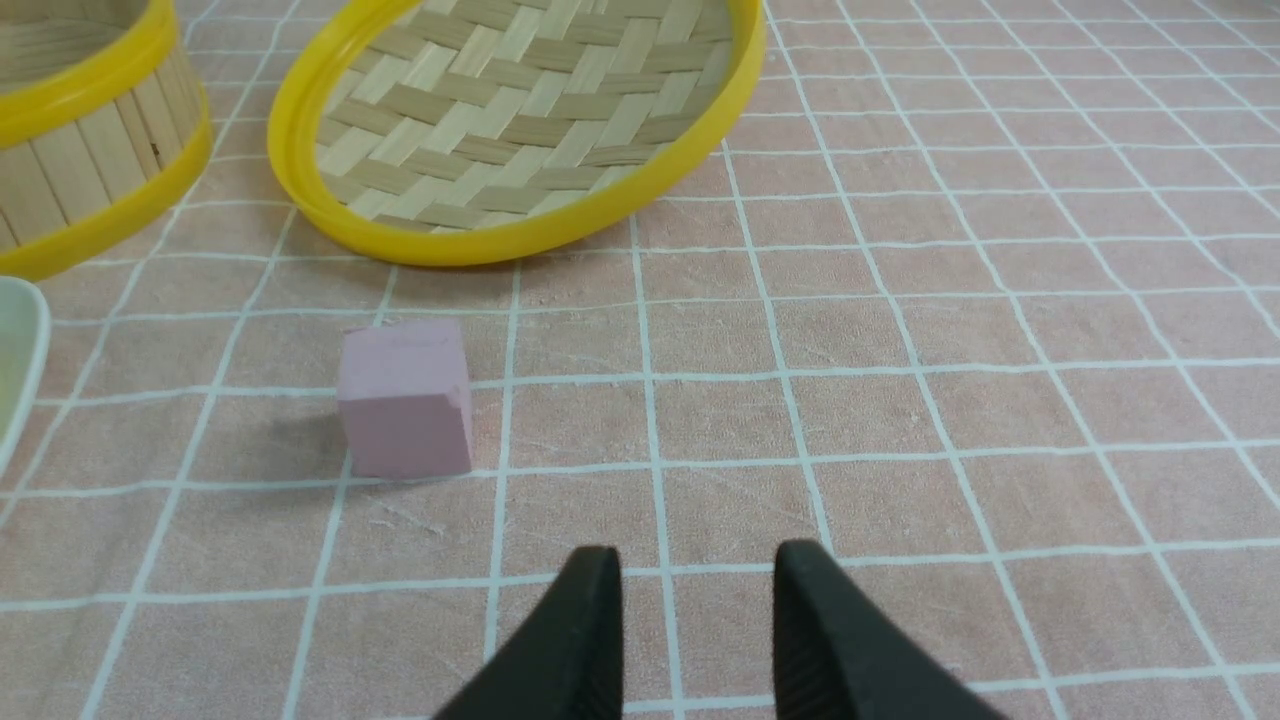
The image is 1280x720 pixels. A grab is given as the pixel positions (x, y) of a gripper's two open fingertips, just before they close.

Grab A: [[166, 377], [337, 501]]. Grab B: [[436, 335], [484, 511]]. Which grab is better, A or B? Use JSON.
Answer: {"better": "B", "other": "slips"}

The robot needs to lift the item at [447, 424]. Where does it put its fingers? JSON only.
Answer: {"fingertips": [[321, 426], [506, 412]]}

